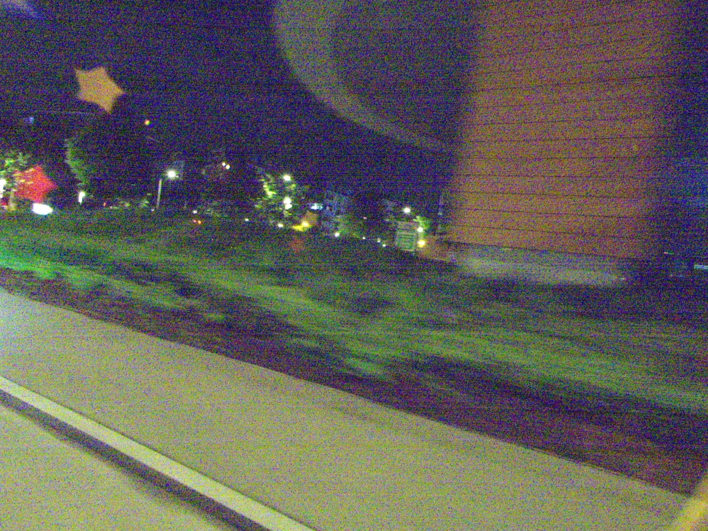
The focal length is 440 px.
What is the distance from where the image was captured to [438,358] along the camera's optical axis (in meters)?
5.11

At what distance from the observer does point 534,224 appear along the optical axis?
7398 millimetres

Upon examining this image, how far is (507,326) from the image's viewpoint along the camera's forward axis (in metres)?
6.09

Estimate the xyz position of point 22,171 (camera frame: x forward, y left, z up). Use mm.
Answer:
(60988, 45497, 12353)

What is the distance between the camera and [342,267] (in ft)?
27.5

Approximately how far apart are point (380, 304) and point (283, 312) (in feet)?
5.18

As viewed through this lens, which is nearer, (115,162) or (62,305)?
(62,305)

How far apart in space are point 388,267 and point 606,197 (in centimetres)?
376

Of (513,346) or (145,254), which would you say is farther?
(145,254)

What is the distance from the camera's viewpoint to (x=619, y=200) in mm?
6824

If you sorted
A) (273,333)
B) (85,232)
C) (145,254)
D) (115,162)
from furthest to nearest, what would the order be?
(115,162) > (85,232) > (145,254) > (273,333)

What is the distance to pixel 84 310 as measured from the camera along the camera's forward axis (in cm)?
781

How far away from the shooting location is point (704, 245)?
2790cm

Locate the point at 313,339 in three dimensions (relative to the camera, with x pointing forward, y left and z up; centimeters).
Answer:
(591, 55, -97)

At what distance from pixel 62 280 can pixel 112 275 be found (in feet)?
3.19

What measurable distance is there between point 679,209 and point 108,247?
35.2 m

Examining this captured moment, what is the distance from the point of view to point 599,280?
7064mm

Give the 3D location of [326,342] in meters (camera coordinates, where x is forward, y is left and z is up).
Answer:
(5.88, 0.37, -1.00)

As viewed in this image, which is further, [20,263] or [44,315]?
[20,263]

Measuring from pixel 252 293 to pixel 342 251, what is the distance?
9.15ft

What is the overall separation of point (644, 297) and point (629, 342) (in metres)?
1.49

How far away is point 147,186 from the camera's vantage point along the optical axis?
40809 mm

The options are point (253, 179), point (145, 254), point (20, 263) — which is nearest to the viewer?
point (145, 254)
